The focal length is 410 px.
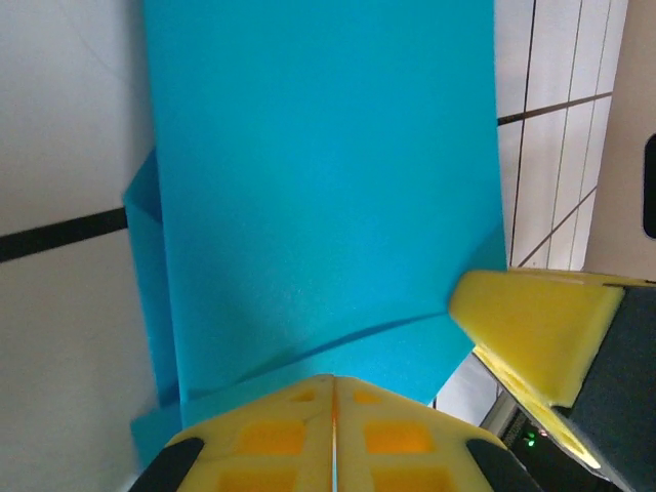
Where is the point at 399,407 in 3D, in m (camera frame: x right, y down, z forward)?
(0.013, 0.029, 0.074)

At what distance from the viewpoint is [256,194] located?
0.288 ft

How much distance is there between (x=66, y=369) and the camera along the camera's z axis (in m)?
0.071

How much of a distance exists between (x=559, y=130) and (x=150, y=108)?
0.997 ft

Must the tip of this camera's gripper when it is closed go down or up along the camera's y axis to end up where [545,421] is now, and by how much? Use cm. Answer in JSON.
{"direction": "down", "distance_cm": 1.8}

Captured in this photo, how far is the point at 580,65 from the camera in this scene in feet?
1.004

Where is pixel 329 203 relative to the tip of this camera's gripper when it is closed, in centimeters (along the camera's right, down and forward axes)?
(-0.1, -4.5, 0.7)

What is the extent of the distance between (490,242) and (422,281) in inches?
1.23

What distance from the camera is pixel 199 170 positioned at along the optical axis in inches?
3.12

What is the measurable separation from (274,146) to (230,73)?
0.67 inches

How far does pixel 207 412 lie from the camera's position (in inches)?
3.45

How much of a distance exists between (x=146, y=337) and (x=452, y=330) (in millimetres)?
93

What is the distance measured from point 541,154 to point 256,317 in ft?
0.826

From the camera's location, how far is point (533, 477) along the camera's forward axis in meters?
0.322

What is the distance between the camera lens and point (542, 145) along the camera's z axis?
26.7 cm

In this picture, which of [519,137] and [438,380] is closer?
[438,380]

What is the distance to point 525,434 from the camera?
1.126 feet

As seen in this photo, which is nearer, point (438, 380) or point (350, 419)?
point (350, 419)

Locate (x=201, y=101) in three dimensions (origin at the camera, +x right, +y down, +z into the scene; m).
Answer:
(-0.024, -0.028, 0.077)

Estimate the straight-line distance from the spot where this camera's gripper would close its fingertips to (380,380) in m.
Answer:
0.029

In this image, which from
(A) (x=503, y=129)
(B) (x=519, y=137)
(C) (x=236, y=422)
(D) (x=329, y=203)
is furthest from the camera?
(B) (x=519, y=137)

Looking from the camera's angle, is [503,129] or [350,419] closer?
[350,419]

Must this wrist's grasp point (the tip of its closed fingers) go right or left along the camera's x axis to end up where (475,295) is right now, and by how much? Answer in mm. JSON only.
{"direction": "right", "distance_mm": 43}

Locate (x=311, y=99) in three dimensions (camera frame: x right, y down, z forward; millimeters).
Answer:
(-3, -34, 94)

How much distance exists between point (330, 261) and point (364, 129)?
0.035m

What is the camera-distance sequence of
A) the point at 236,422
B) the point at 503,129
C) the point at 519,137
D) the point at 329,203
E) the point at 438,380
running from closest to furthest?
the point at 236,422 < the point at 329,203 < the point at 438,380 < the point at 503,129 < the point at 519,137

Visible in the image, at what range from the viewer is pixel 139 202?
0.248 feet
